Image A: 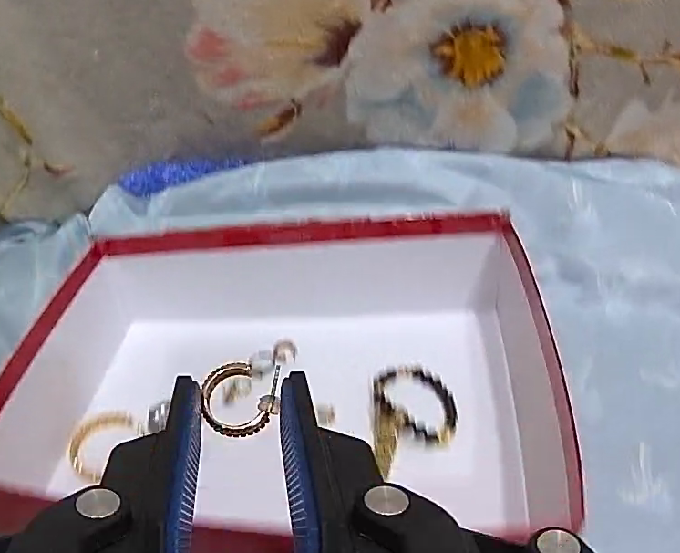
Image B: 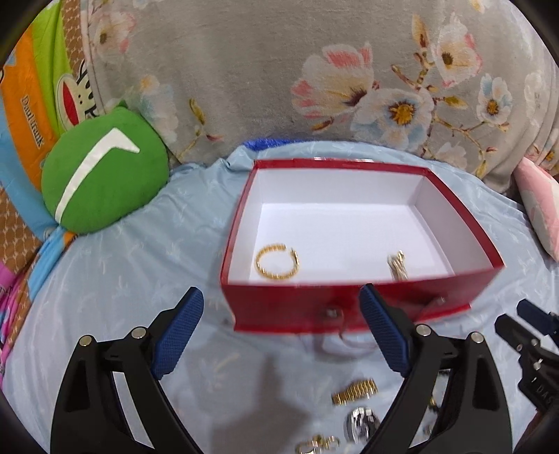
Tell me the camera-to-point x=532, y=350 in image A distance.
13 inches
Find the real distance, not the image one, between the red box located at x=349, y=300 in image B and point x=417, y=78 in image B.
19 inches
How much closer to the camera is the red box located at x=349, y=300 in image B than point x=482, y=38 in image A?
11 inches
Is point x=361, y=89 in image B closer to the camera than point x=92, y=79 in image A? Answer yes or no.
yes
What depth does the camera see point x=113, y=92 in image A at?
20 inches
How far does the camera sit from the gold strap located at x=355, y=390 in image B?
6 inches
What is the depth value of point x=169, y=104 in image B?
16 inches
